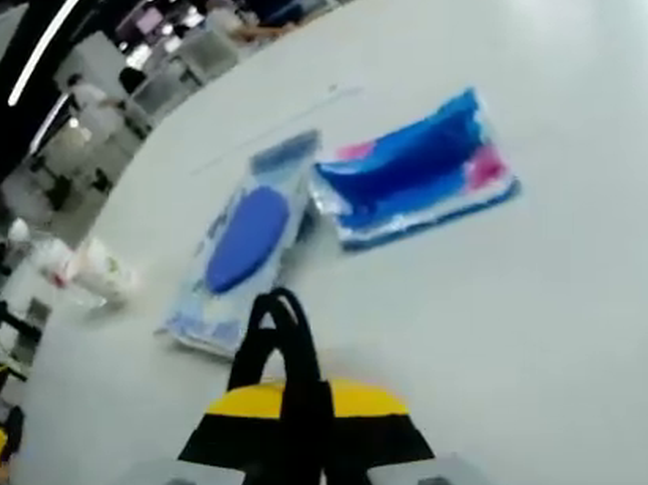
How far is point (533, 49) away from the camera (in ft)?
0.832

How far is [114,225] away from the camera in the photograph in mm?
594

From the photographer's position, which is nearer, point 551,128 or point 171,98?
point 551,128

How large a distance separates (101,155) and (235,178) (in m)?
4.207

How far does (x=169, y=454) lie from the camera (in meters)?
0.195

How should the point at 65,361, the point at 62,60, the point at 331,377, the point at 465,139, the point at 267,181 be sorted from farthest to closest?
the point at 62,60
the point at 65,361
the point at 267,181
the point at 465,139
the point at 331,377

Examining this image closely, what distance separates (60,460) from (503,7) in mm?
848

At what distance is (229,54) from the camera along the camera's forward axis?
7.238ft

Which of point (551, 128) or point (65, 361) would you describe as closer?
point (551, 128)

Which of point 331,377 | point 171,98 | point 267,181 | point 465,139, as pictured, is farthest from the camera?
point 171,98

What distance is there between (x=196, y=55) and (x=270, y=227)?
276.6 centimetres

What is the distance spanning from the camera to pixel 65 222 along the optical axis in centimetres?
390.1

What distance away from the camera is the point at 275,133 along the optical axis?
1.367 ft

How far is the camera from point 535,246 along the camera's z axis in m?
0.161

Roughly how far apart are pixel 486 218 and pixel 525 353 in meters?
0.088

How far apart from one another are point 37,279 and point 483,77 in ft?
7.458

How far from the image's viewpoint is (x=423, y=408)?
0.474ft

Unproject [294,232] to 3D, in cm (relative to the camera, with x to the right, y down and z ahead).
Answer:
(-2.2, -0.8, 25.0)

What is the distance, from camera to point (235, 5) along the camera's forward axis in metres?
2.079

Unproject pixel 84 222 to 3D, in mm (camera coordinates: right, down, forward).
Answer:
(-3390, -261, 3863)

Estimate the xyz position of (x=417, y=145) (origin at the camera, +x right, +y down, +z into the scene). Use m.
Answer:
(0.064, -0.065, 0.214)

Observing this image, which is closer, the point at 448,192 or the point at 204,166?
the point at 448,192

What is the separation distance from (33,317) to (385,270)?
2220mm
